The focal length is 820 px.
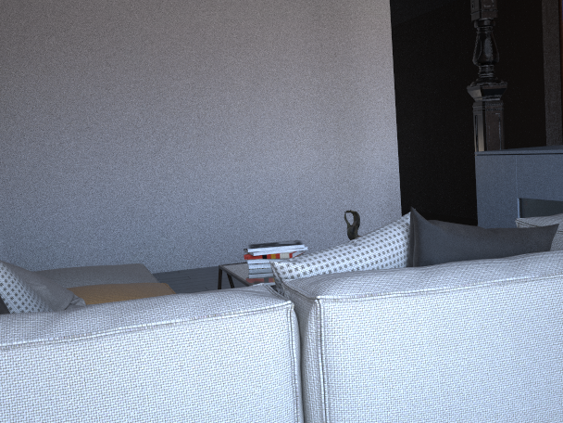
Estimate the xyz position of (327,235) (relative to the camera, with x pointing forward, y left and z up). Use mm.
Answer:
(7174, -402, -208)

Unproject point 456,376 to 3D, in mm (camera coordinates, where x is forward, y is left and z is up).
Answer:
(1753, -379, -355)

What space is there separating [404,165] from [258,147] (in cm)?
436

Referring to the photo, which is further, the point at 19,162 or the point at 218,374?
the point at 19,162

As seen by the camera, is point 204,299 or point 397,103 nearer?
point 204,299

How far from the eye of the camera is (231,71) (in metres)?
6.87

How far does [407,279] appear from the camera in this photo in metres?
1.82

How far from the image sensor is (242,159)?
6939 mm

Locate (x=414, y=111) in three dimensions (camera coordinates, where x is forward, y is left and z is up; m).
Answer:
(10.48, -1.69, 1.26)

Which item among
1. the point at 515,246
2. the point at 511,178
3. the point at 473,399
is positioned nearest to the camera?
the point at 473,399

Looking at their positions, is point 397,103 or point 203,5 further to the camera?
point 397,103

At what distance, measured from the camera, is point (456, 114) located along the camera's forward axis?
9.39 m

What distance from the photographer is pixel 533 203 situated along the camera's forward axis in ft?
15.0

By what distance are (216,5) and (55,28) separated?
1.29 m

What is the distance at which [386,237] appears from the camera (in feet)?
7.01

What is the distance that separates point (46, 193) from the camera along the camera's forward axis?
6.54 m

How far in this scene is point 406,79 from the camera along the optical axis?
1064cm

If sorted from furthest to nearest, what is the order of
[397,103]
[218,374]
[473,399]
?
[397,103] > [473,399] > [218,374]

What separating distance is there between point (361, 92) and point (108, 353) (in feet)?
19.1

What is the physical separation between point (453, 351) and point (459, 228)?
0.45 m

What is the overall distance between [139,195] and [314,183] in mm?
1496

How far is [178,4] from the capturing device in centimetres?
673

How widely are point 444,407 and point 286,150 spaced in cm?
539
